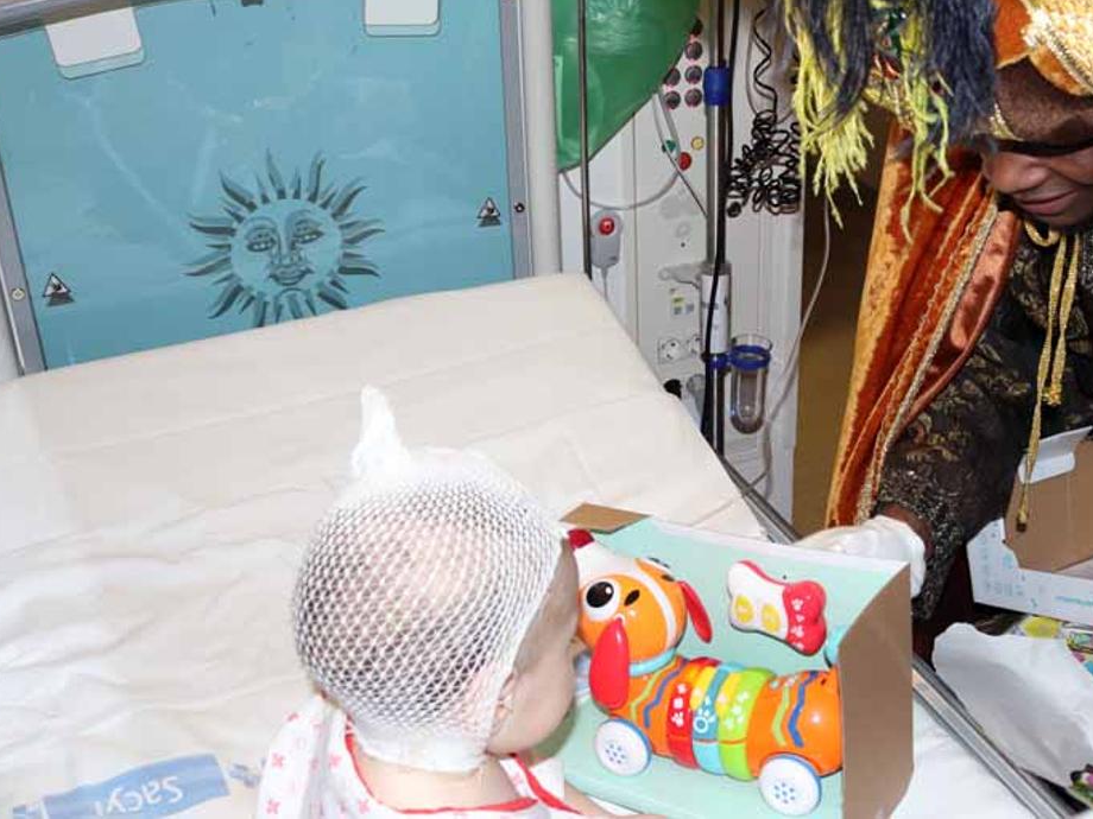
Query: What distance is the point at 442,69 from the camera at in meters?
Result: 2.17 m.
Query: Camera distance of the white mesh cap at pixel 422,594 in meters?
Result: 1.35 m.
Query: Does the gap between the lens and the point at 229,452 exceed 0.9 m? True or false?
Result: True.
